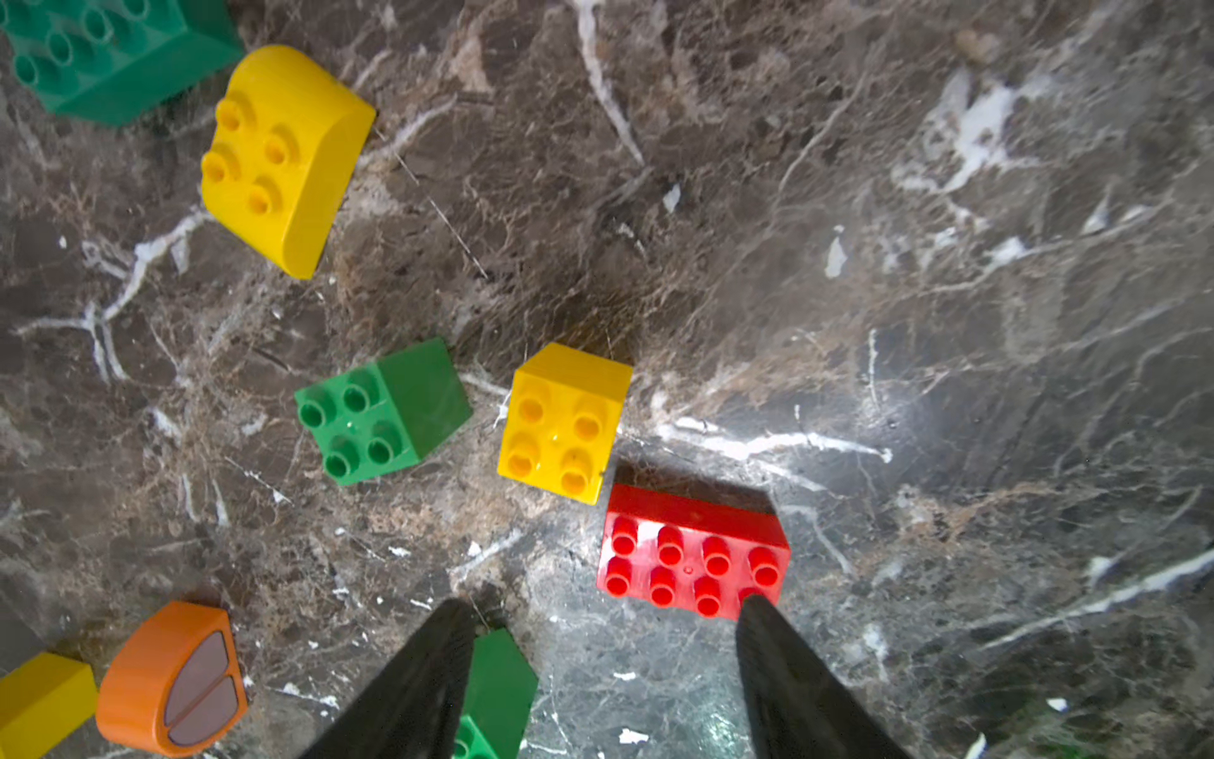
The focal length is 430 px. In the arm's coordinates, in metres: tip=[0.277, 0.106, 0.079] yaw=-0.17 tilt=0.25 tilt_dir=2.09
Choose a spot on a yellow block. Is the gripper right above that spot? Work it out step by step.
Yellow block: at (293, 124)
Where the gripper would land: (638, 467)
Offset right in the picture ≈ -0.107 m
Offset up in the picture ≈ 0.108 m
Picture right, in the arm's axes = (cos(yaw), sin(yaw)) = (cos(-0.17), sin(-0.17)) = (0.986, -0.169)
Picture up, in the arm's axes = (-sin(yaw), cos(yaw)) = (0.169, 0.986)
Move = offset right × picture right + offset up × picture up = -0.107 × (0.986, -0.169) + 0.108 × (0.169, 0.986) = (-0.087, 0.125) m
New position = tip + move = (0.277, 0.106) + (-0.087, 0.125) = (0.190, 0.231) m
Distance to move = √((-0.087)² + 0.125²) = 0.152 m
Lined up (within 0.02 m)? 0.152 ≥ 0.02, so no
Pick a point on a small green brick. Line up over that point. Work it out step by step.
Small green brick: at (503, 684)
Where the gripper would land: (638, 467)
Offset right in the picture ≈ -0.052 m
Offset up in the picture ≈ -0.089 m
Picture right, in the arm's axes = (cos(yaw), sin(yaw)) = (cos(-0.17), sin(-0.17)) = (0.986, -0.169)
Picture up, in the arm's axes = (-sin(yaw), cos(yaw)) = (0.169, 0.986)
Move = offset right × picture right + offset up × picture up = -0.052 × (0.986, -0.169) + (-0.089) × (0.169, 0.986) = (-0.066, -0.079) m
New position = tip + move = (0.277, 0.106) + (-0.066, -0.079) = (0.211, 0.027) m
Distance to move = √((-0.066)² + (-0.079)²) = 0.103 m
Already lined up (within 0.02 m)? 0.103 ≥ 0.02, so no
